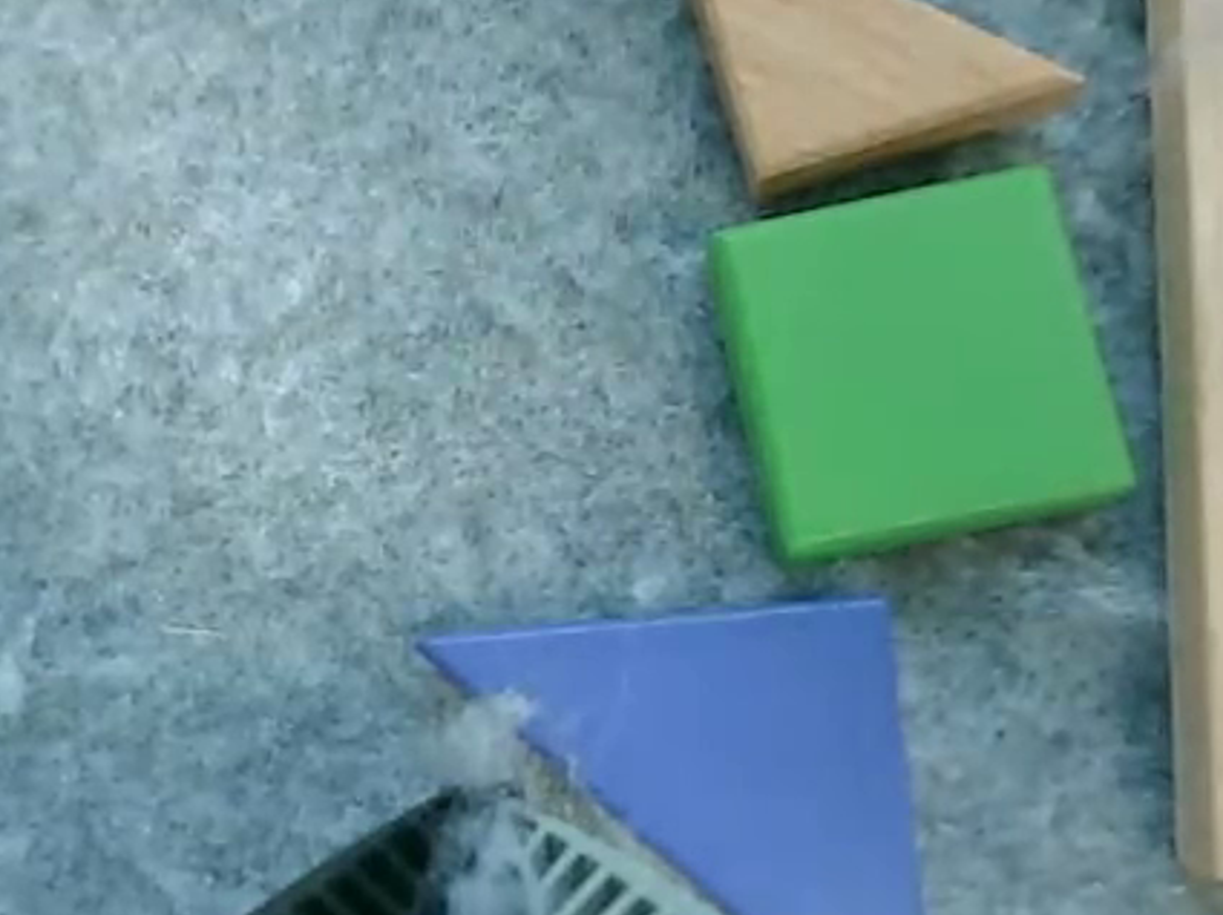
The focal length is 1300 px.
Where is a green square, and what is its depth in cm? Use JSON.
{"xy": [922, 384], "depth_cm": 12.9}
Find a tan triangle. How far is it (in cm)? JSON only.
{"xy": [844, 73], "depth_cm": 13.4}
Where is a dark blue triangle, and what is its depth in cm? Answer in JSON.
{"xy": [735, 735], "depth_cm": 12.7}
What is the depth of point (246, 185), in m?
0.148
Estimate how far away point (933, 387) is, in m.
0.129
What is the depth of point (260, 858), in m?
0.139
